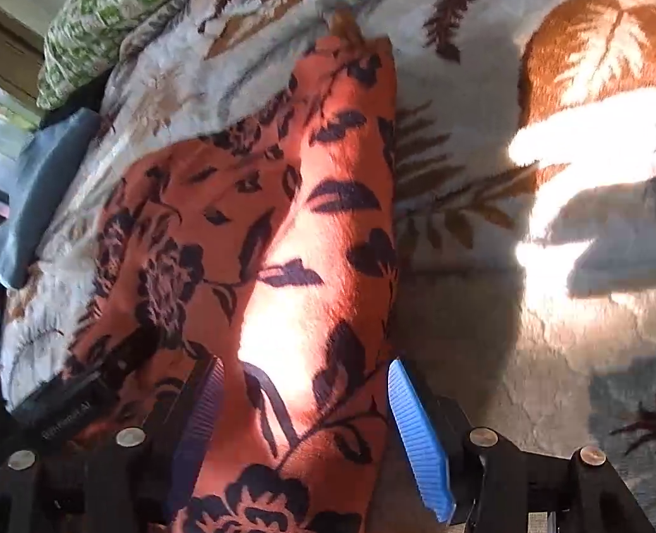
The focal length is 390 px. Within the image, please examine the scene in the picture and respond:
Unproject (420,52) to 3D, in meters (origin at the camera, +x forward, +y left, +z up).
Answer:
(0.248, -0.070, 0.155)

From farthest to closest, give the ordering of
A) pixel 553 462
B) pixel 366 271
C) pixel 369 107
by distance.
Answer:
pixel 369 107 → pixel 366 271 → pixel 553 462

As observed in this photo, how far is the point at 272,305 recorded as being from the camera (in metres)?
0.15

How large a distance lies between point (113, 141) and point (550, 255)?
541mm

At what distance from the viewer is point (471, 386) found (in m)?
0.15

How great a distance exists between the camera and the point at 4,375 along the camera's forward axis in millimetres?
433

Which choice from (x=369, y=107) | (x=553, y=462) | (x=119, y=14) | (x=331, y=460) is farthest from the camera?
(x=119, y=14)

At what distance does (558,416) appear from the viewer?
0.13 m

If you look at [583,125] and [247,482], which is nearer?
[247,482]

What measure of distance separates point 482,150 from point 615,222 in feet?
0.27

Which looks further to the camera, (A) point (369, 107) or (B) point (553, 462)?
(A) point (369, 107)

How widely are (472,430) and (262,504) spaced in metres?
0.09

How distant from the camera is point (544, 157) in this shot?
172 mm

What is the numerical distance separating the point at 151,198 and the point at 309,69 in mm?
137

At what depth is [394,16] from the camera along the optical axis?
275 millimetres

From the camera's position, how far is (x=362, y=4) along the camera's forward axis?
0.30m

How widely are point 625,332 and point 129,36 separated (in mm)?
753

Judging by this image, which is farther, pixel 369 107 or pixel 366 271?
pixel 369 107

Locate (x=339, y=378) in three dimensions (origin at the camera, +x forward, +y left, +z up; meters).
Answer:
(0.137, -0.005, -0.041)

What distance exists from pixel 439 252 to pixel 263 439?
0.383 feet

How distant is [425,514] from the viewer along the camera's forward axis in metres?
0.14

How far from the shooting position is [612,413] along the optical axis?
117mm

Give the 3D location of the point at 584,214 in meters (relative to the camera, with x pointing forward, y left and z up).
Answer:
(0.152, -0.121, 0.024)
